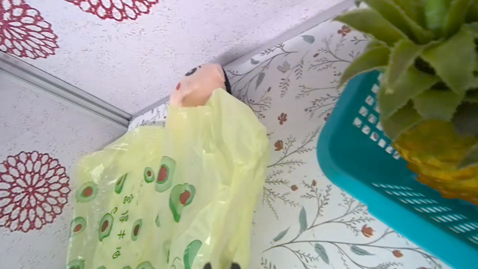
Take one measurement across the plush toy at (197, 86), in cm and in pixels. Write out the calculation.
Actual span ≈ 10.1 cm
Endpoints: (170, 98), (225, 75)
Apparent span = √((225 - 170)² + (98 - 75)²) = 60 px
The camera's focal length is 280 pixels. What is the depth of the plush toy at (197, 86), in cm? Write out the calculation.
Depth = focal length · actual span / apparent span = 280 · 10.1 / 60 = 47.1 cm
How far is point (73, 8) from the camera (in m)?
0.525
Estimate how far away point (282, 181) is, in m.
0.387
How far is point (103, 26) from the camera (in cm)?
55.7
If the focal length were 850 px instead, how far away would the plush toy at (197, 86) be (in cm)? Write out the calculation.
Depth = focal length · actual span / apparent span = 850 · 10.1 / 60 = 143.1 cm
